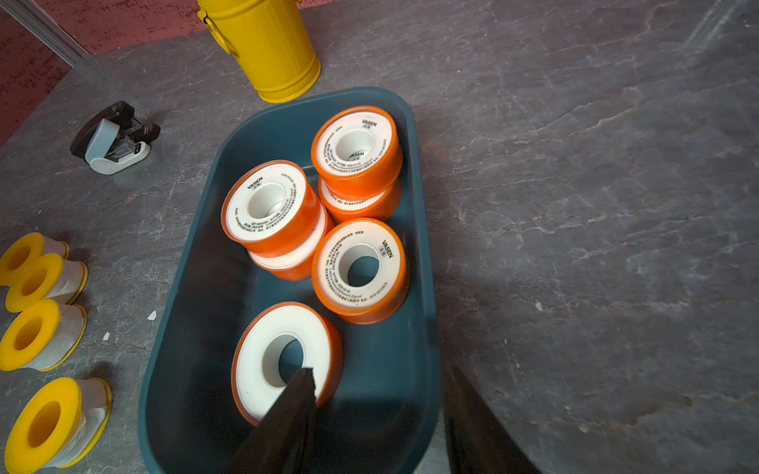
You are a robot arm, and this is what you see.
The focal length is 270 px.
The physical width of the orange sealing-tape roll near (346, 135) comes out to 66 millimetres.
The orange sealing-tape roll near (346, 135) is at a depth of 218 millimetres.
